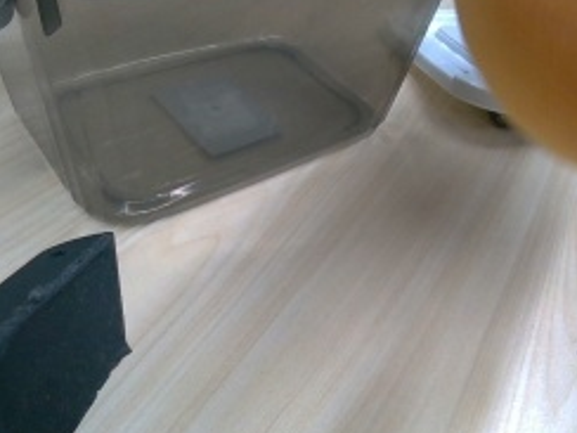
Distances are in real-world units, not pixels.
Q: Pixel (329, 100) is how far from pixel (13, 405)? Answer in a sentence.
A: distance from pixel (13, 405) to pixel (329, 100) is roughly 227 millimetres
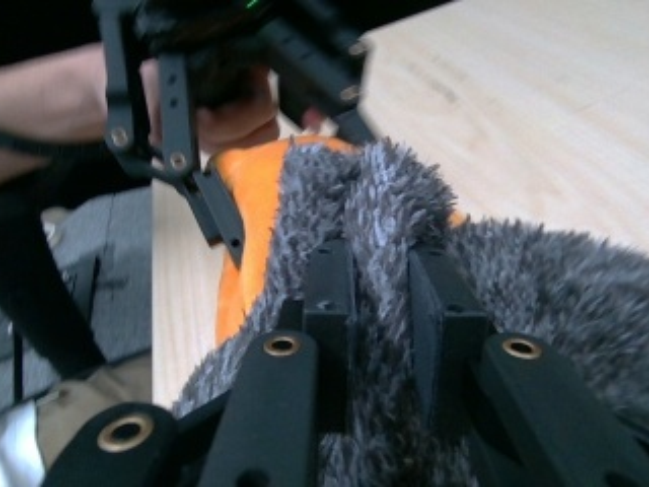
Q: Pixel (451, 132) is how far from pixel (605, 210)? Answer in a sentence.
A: distance from pixel (605, 210) to pixel (451, 132) is roughly 126 millimetres
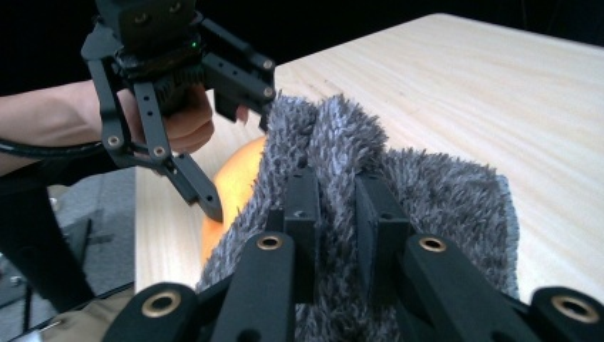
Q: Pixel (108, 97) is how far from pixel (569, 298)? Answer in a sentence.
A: distance from pixel (569, 298) to pixel (108, 97) is roughly 197 millimetres
